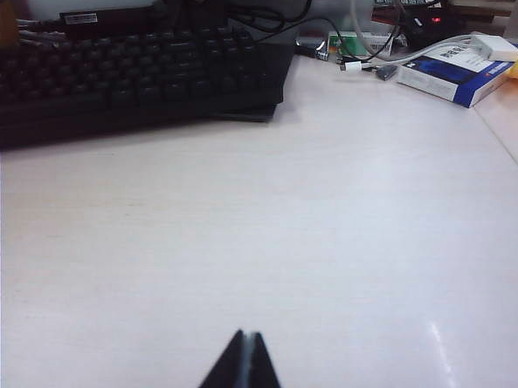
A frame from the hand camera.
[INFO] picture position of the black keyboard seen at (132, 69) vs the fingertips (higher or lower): Higher.
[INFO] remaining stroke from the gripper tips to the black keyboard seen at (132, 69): 326 mm.
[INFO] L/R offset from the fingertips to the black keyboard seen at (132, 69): Left 145 mm.
